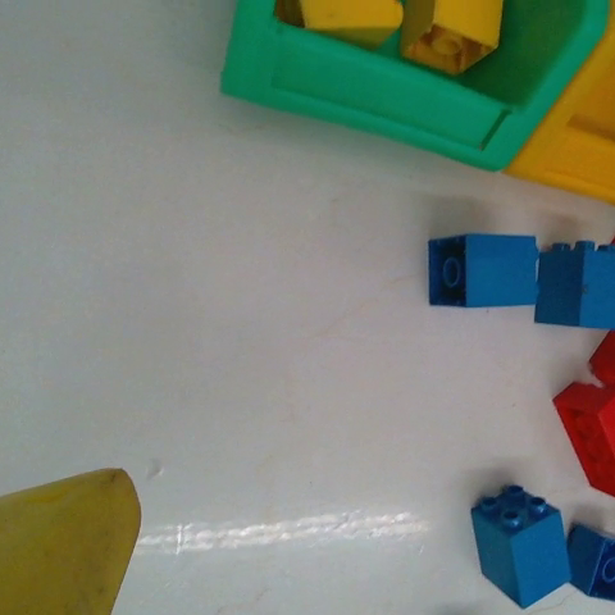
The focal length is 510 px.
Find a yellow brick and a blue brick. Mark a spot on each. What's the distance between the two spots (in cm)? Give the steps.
Yellow brick: pixel (449, 35), depth ≈ 21.0 cm
Blue brick: pixel (516, 528), depth ≈ 23.4 cm
Gap across the image ≈ 22.0 cm
Depth gap = 23.4 - 21.0 = 2.4 cm
Total distance = √(gap across the image² + depth gap²) = √(22.0² + 2.4²) = 22.1 cm
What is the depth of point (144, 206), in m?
0.187
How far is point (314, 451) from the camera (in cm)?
22.0
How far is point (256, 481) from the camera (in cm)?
20.9
